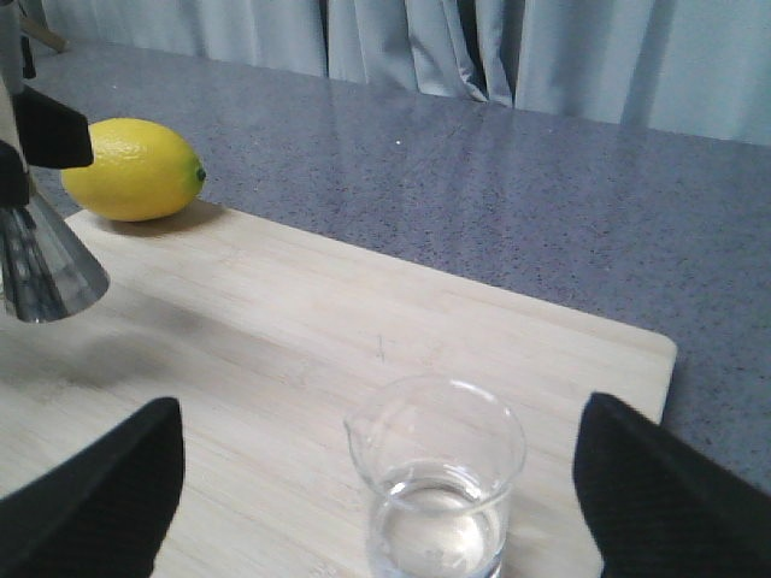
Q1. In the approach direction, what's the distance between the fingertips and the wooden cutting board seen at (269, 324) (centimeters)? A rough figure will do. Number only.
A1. 18

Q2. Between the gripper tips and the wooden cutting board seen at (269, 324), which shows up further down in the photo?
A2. the gripper tips

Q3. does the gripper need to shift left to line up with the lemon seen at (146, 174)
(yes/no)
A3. yes

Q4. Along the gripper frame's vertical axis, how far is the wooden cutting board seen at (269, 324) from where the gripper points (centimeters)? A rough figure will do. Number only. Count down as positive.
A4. 6

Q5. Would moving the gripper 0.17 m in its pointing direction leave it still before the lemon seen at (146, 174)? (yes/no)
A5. yes

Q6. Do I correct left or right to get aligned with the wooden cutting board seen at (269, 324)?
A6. left

